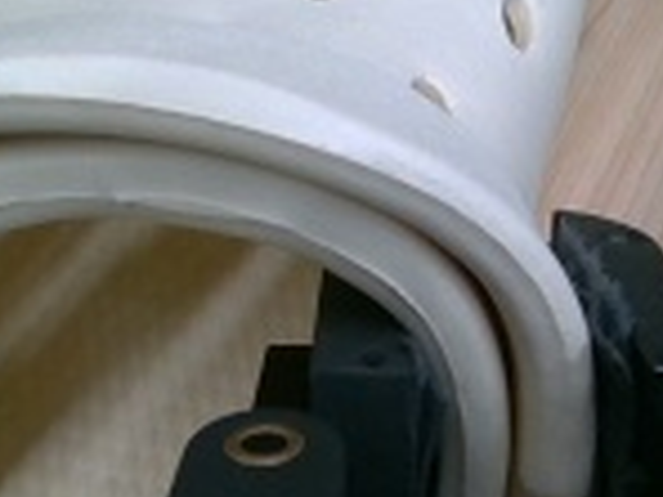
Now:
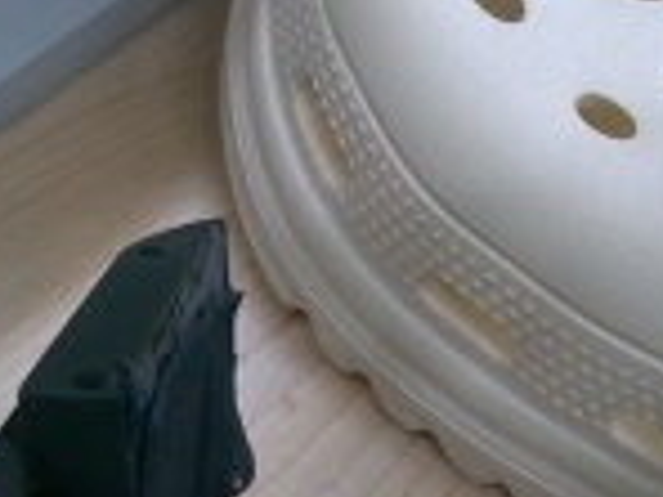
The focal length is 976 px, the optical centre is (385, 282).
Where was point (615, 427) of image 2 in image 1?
out of view
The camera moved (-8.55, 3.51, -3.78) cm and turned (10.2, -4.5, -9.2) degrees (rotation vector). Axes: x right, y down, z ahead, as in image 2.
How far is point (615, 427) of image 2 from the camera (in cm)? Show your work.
Same point in image 1: out of view, so can't triangulate
Estimated depth ≈ 14.9 cm
